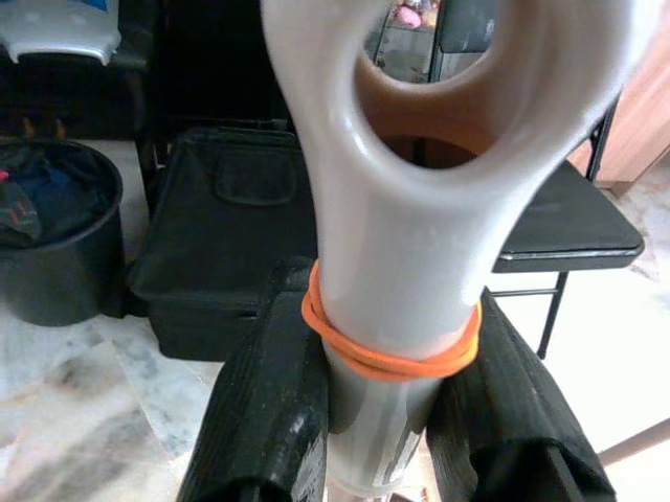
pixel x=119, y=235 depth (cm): 85
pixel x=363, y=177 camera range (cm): 6
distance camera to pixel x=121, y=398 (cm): 80
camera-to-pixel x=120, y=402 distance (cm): 80
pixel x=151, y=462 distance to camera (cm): 75
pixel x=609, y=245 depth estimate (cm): 76
